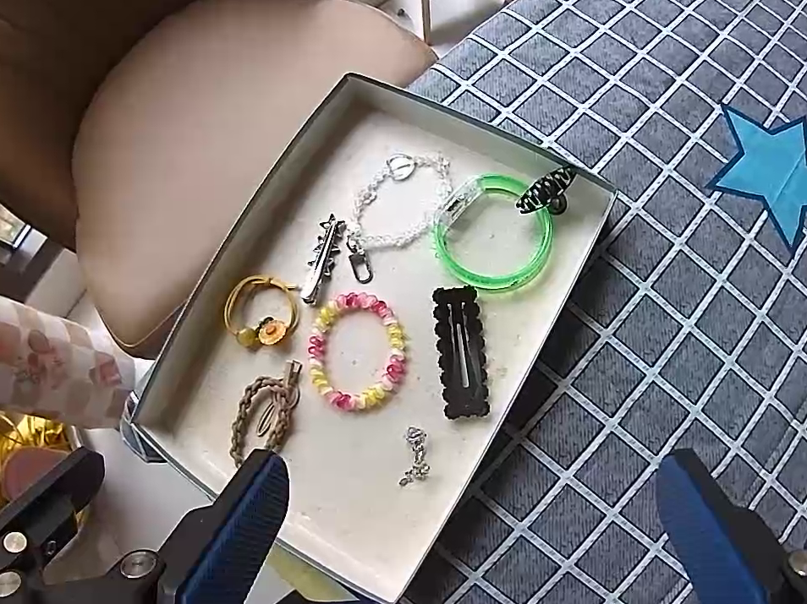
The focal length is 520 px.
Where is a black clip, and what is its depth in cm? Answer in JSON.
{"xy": [460, 351], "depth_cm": 32.3}
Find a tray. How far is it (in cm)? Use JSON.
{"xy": [280, 215], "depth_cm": 35.1}
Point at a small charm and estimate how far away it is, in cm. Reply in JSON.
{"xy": [416, 454], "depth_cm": 31.3}
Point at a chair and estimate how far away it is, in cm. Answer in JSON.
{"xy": [86, 19], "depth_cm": 47.1}
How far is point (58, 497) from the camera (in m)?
0.107
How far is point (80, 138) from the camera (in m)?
0.539
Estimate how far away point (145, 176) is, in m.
0.509
